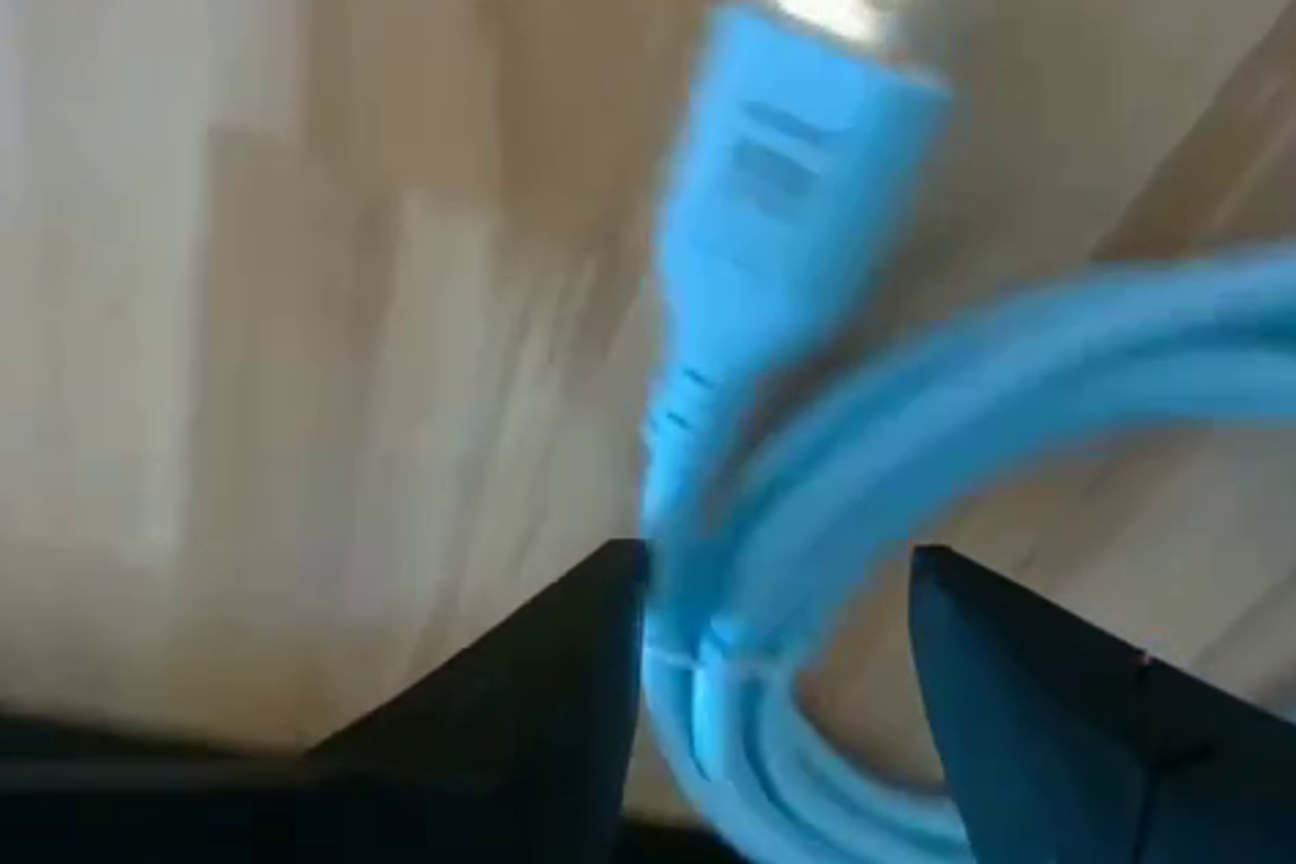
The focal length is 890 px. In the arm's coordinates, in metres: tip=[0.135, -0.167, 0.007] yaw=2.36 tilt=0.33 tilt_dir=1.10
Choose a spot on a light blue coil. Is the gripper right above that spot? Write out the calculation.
Light blue coil: at (1127, 367)
Spot straight below the gripper: (779, 580)
Error right in the picture ≈ 0.038 m
Error up in the picture ≈ 0.028 m
Picture right, in the arm's axes = (cos(yaw), sin(yaw)) = (cos(2.36), sin(2.36)) = (-0.710, 0.704)
Picture up, in the arm's axes = (-sin(yaw), cos(yaw)) = (-0.704, -0.710)
Move = error right × picture right + error up × picture up = 0.038 × (-0.710, 0.704) + 0.028 × (-0.704, -0.710) = (-0.047, 0.007) m
New position = tip + move = (0.135, -0.167) + (-0.047, 0.007) = (0.088, -0.160) m
Distance to move = √((-0.047)² + 0.007²) = 0.048 m
Lined up (within 0.02 m)? 0.048 ≥ 0.02, so no
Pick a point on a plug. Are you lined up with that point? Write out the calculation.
Plug: at (758, 176)
Spot straight below the gripper: (779, 580)
Error right in the picture ≈ -0.003 m
Error up in the picture ≈ 0.050 m
Picture right, in the arm's axes = (cos(yaw), sin(yaw)) = (cos(2.36), sin(2.36)) = (-0.710, 0.704)
Picture up, in the arm's axes = (-sin(yaw), cos(yaw)) = (-0.704, -0.710)
Move = error right × picture right + error up × picture up = -0.003 × (-0.710, 0.704) + 0.050 × (-0.704, -0.710) = (-0.033, -0.038) m
New position = tip + move = (0.135, -0.167) + (-0.033, -0.038) = (0.102, -0.205) m
Distance to move = √((-0.033)² + (-0.038)²) = 0.050 m
Lined up (within 0.02 m)? 0.050 ≥ 0.02, so no
